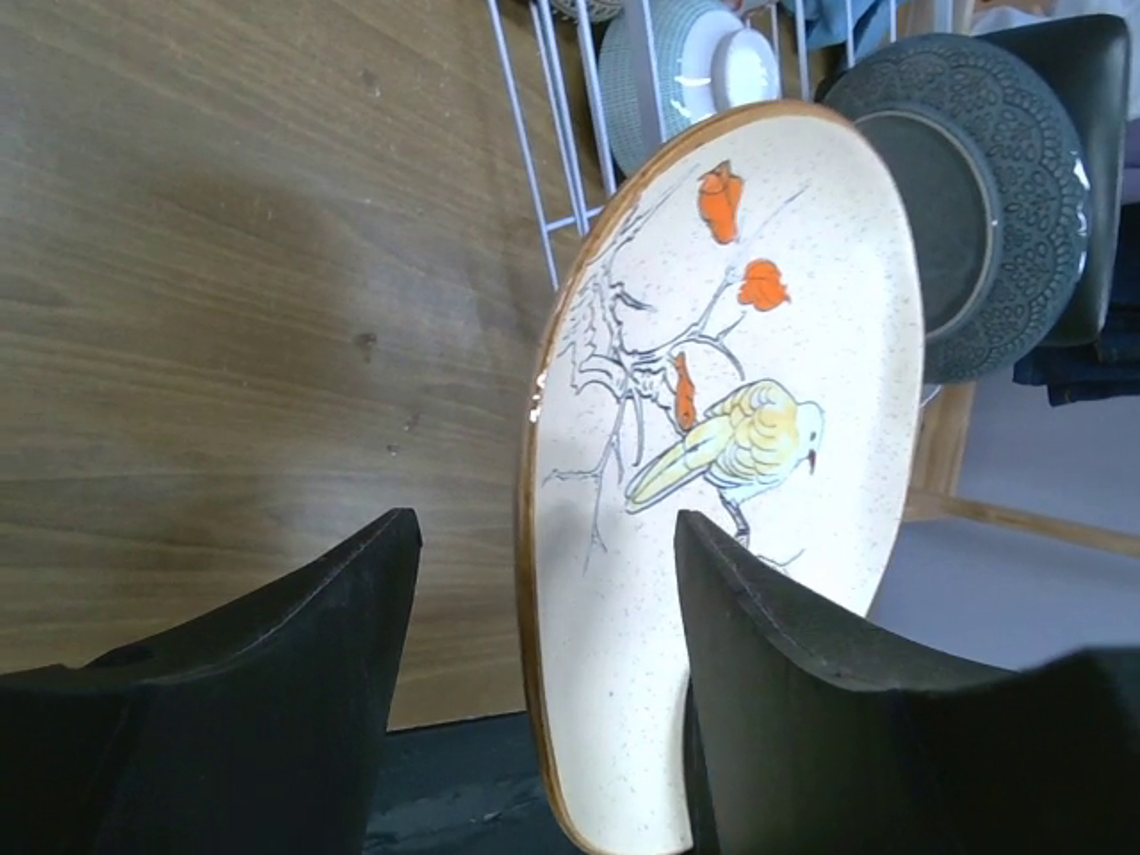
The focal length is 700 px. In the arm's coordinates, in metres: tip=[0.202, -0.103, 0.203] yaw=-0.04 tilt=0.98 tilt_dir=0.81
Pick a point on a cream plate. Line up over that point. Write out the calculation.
Cream plate: at (731, 369)
Spot straight below the gripper: (544, 523)
Gap right in the picture ≈ 0.068 m
Gap up in the picture ≈ 0.028 m
Picture right, in the arm's axes = (cos(yaw), sin(yaw)) = (cos(-0.04), sin(-0.04)) = (0.999, -0.040)
Picture up, in the arm's axes = (-sin(yaw), cos(yaw)) = (0.040, 0.999)
Move = gap right × picture right + gap up × picture up = 0.068 × (0.999, -0.040) + 0.028 × (0.040, 0.999) = (0.069, 0.025) m
Target = tip + move = (0.202, -0.103) + (0.069, 0.025) = (0.271, -0.078) m
Length of the move = √(0.069² + 0.025²) = 0.073 m
Lined up before the move (within 0.02 m)? 0.073 ≥ 0.02, so no
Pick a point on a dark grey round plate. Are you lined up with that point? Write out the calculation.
Dark grey round plate: at (980, 146)
Spot straight below the gripper: (544, 523)
Gap right in the picture ≈ 0.338 m
Gap up in the picture ≈ 0.126 m
Picture right, in the arm's axes = (cos(yaw), sin(yaw)) = (cos(-0.04), sin(-0.04)) = (0.999, -0.040)
Picture up, in the arm's axes = (-sin(yaw), cos(yaw)) = (0.040, 0.999)
Move = gap right × picture right + gap up × picture up = 0.338 × (0.999, -0.040) + 0.126 × (0.040, 0.999) = (0.343, 0.112) m
Target = tip + move = (0.202, -0.103) + (0.343, 0.112) = (0.545, 0.009) m
Length of the move = √(0.343² + 0.112²) = 0.361 m
Lined up (within 0.02 m)? 0.361 ≥ 0.02, so no
